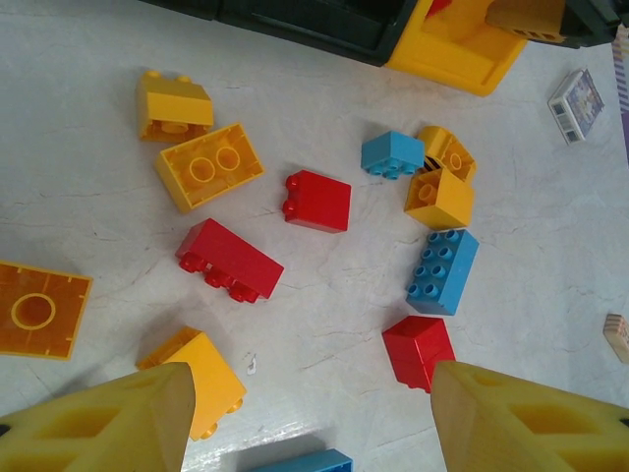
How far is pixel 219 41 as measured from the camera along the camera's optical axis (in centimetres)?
23.6

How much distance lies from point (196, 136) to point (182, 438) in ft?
0.526

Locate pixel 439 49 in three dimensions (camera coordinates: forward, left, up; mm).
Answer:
(280, -96, 137)

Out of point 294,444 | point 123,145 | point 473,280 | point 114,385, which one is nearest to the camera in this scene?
point 114,385

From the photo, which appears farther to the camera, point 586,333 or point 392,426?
point 586,333

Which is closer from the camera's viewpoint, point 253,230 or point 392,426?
point 253,230

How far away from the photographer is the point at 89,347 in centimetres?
18.2

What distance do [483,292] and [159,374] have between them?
32.1cm

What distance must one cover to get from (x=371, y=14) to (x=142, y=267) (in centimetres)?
20.9

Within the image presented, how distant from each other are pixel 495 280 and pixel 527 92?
0.223 meters

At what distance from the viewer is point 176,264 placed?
8.18 inches

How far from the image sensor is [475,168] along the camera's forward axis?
0.323 metres

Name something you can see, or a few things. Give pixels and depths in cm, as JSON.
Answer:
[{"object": "desk", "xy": [334, 285], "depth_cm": 26.0}, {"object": "loose bricks", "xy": [228, 260], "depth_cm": 19.0}]

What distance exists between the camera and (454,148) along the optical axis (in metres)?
0.312

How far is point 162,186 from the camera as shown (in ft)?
0.684

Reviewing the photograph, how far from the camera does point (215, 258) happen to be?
0.187 metres

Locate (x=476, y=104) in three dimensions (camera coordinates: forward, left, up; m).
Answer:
(0.368, -0.161, 0.127)

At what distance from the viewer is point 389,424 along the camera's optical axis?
27.1 centimetres
